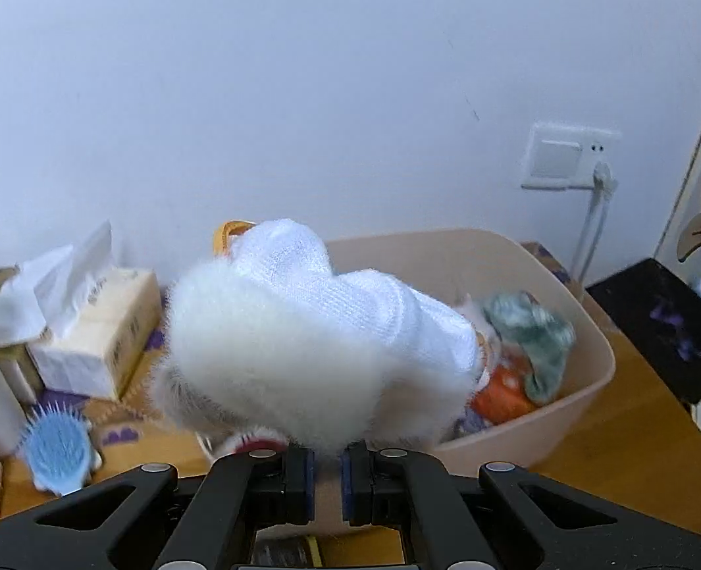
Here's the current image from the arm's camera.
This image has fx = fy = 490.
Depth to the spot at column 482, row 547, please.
6.5 centimetres
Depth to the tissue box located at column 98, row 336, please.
36.7 centimetres
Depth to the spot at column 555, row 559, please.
6.0 centimetres
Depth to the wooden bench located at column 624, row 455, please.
39.4 centimetres
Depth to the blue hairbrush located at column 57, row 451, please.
31.8 centimetres
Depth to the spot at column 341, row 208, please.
53.1 centimetres
